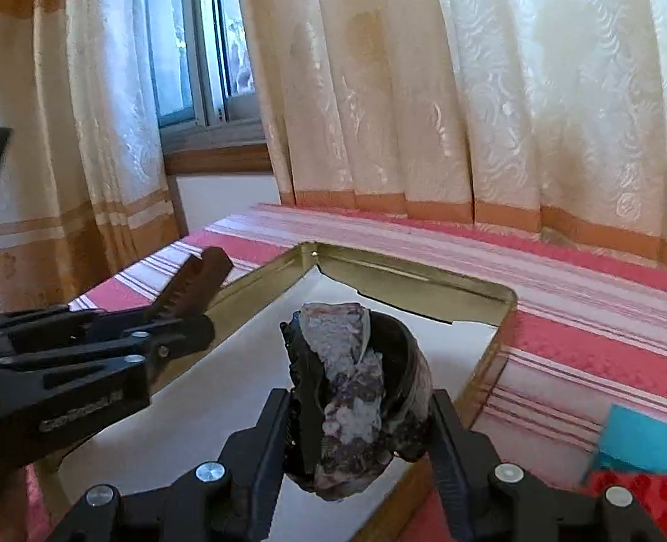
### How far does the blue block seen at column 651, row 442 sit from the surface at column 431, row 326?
18.2 cm.

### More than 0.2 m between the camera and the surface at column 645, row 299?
Yes.

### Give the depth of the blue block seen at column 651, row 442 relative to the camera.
13.1 cm.

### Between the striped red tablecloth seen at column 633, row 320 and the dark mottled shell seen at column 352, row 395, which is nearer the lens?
The dark mottled shell.

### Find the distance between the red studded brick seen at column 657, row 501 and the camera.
9.0 cm.

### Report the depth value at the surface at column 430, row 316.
29.0 cm.

